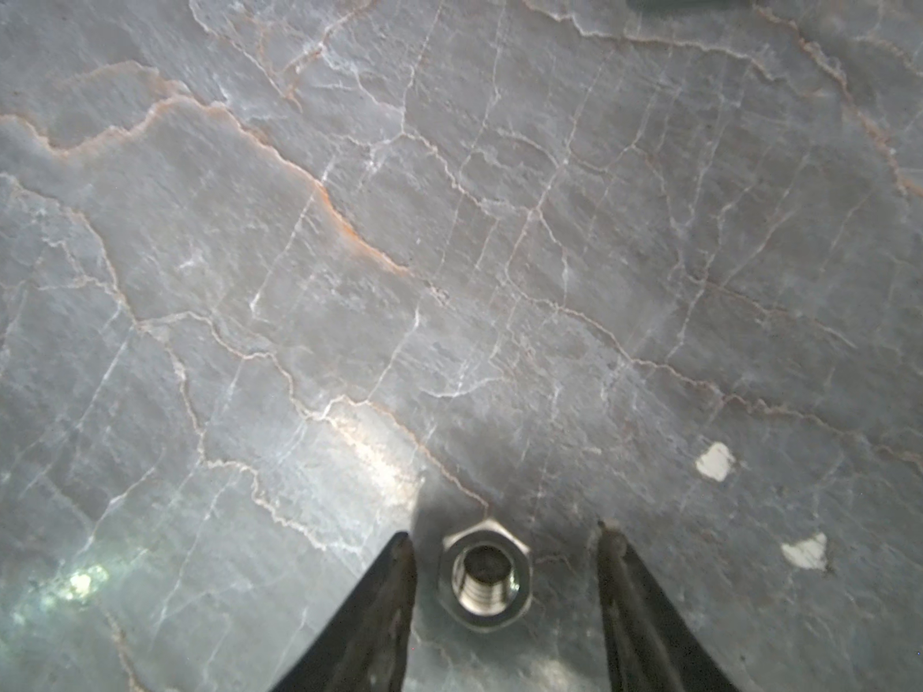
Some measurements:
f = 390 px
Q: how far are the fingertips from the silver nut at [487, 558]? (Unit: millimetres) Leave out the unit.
5

